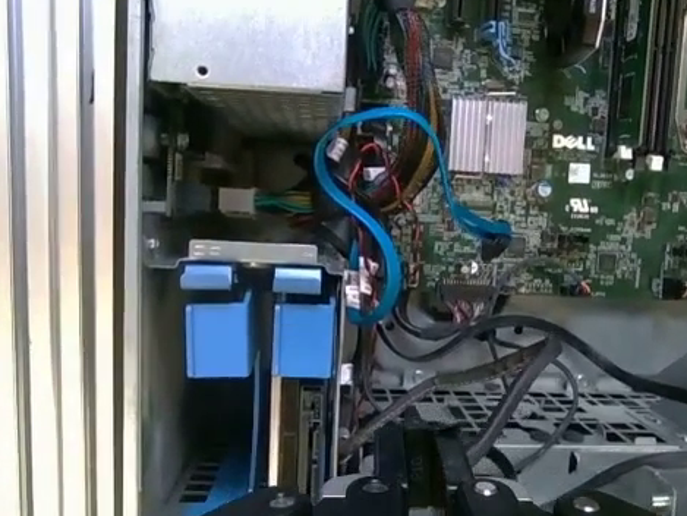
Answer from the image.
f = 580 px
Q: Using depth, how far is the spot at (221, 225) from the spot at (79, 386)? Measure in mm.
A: 169 mm
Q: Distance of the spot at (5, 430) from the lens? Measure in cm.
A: 35.0 cm
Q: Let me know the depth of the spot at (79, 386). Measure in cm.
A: 35.1 cm
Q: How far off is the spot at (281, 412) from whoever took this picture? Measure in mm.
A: 213 mm
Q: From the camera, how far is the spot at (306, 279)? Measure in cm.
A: 19.8 cm
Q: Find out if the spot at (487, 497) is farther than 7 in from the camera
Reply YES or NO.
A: NO
